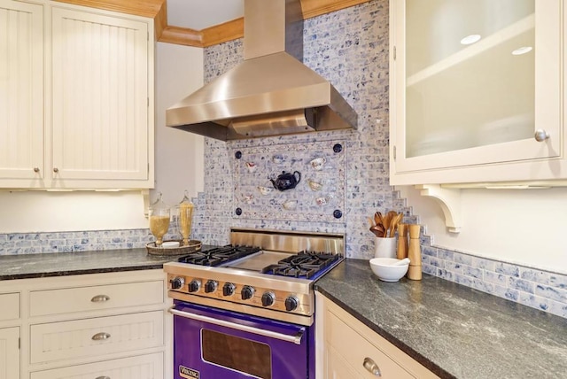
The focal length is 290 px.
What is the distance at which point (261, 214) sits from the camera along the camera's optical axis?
2.08 meters

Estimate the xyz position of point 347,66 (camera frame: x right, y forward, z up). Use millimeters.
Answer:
(408, 1813, 779)

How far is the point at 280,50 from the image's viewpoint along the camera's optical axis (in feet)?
5.62

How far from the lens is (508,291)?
3.47 feet

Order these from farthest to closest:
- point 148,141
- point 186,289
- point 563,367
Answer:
1. point 148,141
2. point 186,289
3. point 563,367

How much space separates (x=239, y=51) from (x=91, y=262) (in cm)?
173

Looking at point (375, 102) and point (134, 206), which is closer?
point (375, 102)

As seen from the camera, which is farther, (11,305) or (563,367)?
(11,305)

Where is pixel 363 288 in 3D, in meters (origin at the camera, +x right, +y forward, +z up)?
(0.34, 1.22, -0.42)

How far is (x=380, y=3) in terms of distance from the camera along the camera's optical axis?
173 centimetres

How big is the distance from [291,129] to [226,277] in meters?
1.02

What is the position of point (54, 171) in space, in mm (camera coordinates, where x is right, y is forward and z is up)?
(-1375, 1715, 109)

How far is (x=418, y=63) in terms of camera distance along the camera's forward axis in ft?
3.86

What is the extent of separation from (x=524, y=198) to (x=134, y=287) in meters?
1.88

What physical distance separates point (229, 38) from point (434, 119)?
5.59 feet

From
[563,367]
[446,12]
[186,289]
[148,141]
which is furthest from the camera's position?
[148,141]

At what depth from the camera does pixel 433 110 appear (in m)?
1.11

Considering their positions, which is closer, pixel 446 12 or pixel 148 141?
pixel 446 12

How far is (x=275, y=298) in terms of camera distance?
1.34 m

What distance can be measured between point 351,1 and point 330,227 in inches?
56.2

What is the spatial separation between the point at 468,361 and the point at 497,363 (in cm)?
6

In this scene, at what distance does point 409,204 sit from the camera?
1.56m

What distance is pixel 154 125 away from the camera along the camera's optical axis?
200cm
